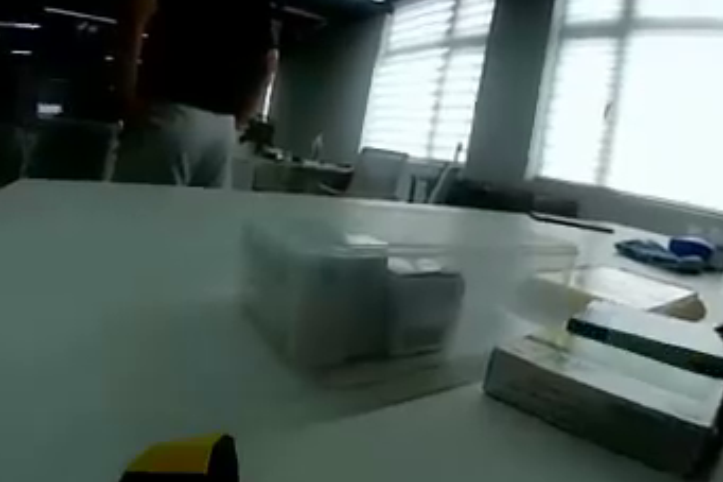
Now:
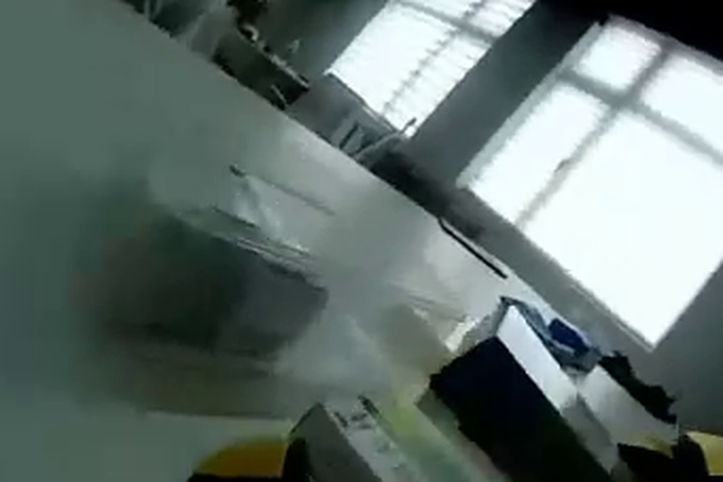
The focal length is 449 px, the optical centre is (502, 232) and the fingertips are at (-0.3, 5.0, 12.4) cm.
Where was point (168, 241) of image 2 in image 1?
[322, 282]
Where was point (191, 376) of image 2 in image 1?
[381, 386]
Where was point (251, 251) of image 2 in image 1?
[388, 265]
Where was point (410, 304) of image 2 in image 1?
[539, 271]
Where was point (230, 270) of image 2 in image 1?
[376, 289]
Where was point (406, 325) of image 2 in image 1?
[541, 289]
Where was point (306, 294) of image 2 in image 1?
[445, 284]
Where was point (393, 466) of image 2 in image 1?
[580, 369]
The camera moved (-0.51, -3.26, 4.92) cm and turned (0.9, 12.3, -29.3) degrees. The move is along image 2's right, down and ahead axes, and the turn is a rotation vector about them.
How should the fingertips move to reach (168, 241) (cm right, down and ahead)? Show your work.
In image 1: (322, 282)
Lens distortion: too large to triangulate
Depth: about 14.1 cm
Right of the camera: about -13.1 cm
Down from the camera: about 0.3 cm
From the fingertips = (right, down, depth) - fingertips = (-13.1, 0.3, 14.1) - (-0.3, 5.0, 12.4) = (-12.8, -4.7, 1.7) cm
Would the fingertips close on that exact spot? no
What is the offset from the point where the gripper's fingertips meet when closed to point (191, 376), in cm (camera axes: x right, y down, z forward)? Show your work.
In image 1: (381, 386)
Lens distortion: too large to triangulate
Depth: about 15.7 cm
Right of the camera: about -13.8 cm
Down from the camera: about 6.4 cm
From the fingertips = (right, down, depth) - fingertips = (-13.8, 6.4, 15.7) - (-0.3, 5.0, 12.4) = (-13.5, 1.4, 3.3) cm
Would the fingertips close on that exact spot? no
